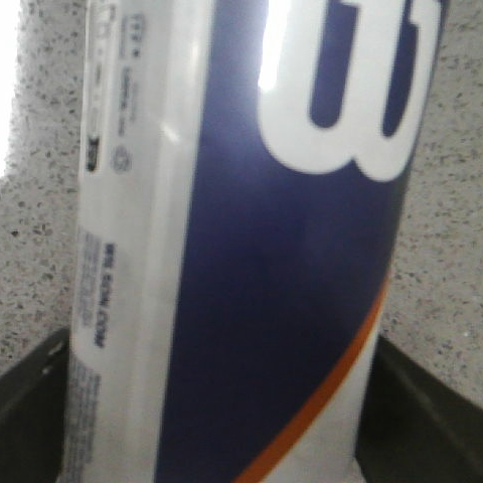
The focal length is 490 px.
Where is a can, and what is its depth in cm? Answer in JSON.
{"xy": [251, 128], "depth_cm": 7.2}
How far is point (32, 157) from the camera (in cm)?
16.7
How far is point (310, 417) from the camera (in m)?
0.08
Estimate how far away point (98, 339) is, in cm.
8.0
